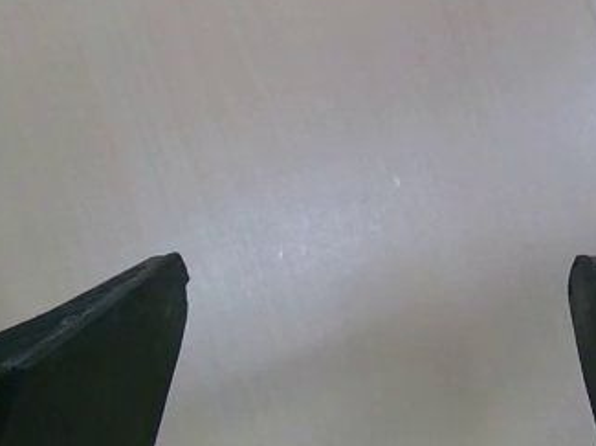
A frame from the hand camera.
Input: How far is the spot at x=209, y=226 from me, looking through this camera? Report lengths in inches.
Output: 11.7 in
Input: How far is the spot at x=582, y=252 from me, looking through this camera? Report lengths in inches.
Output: 10.4 in
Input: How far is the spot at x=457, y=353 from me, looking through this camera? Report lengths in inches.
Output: 10.8 in
